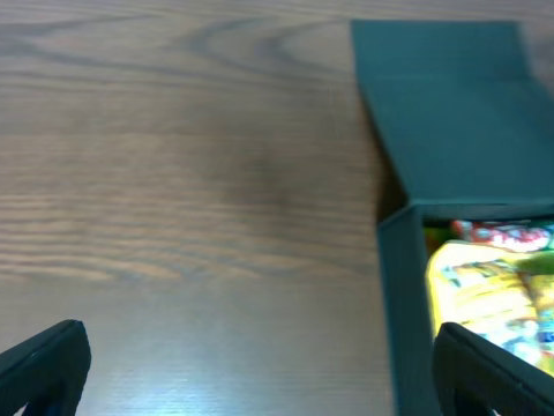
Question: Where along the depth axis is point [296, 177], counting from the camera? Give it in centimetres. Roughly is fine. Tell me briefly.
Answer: Point [296, 177] lies at roughly 37 centimetres from the camera.

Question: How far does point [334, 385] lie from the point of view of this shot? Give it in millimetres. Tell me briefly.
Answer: The camera is separated from point [334, 385] by 326 millimetres.

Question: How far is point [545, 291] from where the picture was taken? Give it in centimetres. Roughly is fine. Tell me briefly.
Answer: From where the picture was taken, point [545, 291] is about 30 centimetres away.

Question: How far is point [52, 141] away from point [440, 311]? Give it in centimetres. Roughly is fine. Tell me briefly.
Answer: As the crow flies, point [52, 141] to point [440, 311] is 38 centimetres.

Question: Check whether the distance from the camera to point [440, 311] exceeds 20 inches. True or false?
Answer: False

